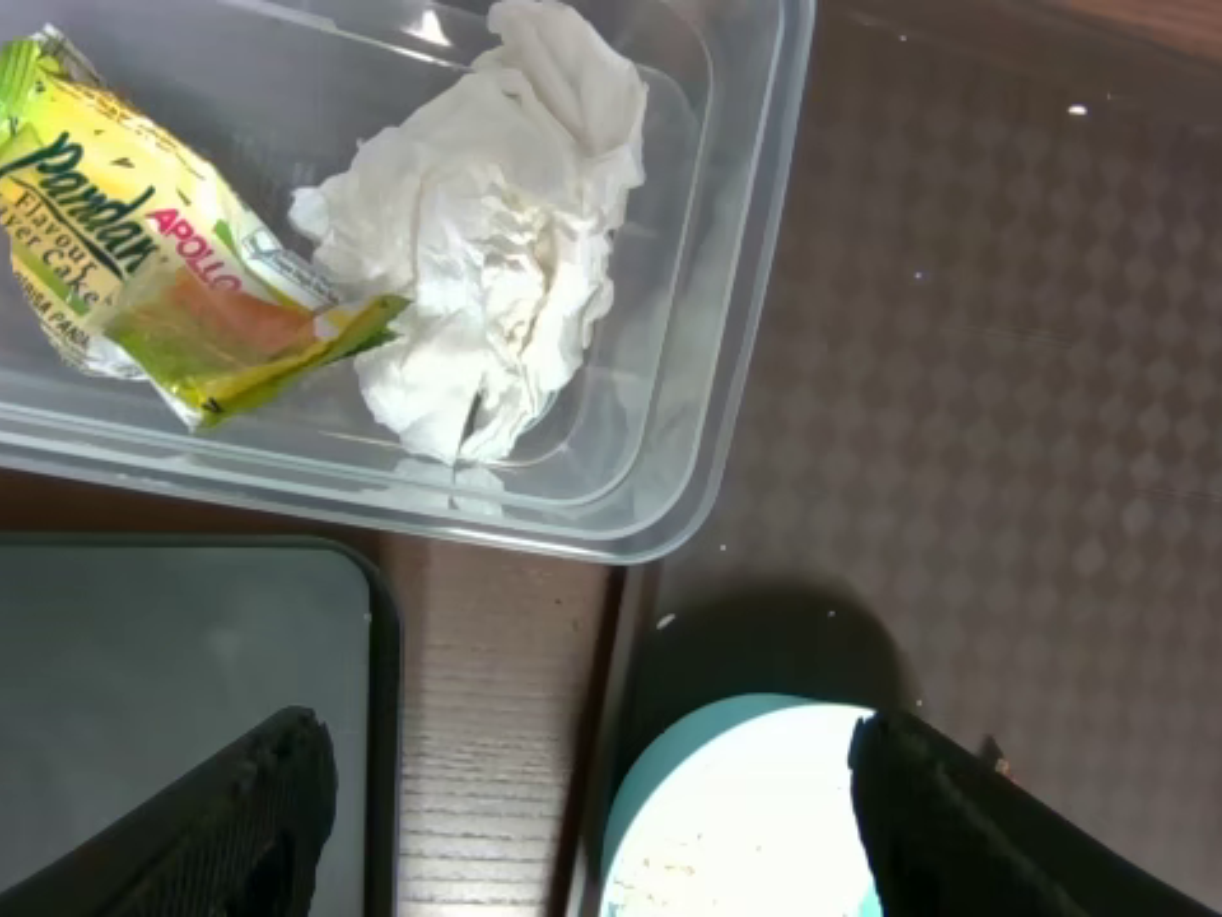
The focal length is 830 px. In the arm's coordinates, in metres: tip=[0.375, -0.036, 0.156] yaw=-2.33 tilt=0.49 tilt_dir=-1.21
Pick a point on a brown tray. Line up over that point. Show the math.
Brown tray: pixel (1067, 447)
Where the gripper would land: (465, 560)
Offset right in the picture ≈ 0.214 m
Offset up in the picture ≈ 0.038 m
Picture right, in the arm's axes = (cos(yaw), sin(yaw)) = (cos(-2.33), sin(-2.33)) = (-0.688, -0.725)
Picture up, in the arm's axes = (-sin(yaw), cos(yaw)) = (0.725, -0.688)
Move = offset right · picture right + offset up · picture up = 0.214 · (-0.688, -0.725) + 0.038 · (0.725, -0.688) = (-0.120, -0.181) m
New position = tip + move = (0.375, -0.036) + (-0.120, -0.181) = (0.255, -0.217) m
Distance to move = √((-0.120)² + (-0.181)²) = 0.217 m
Lined up before moving (within 0.02 m)? 0.217 ≥ 0.02, so no
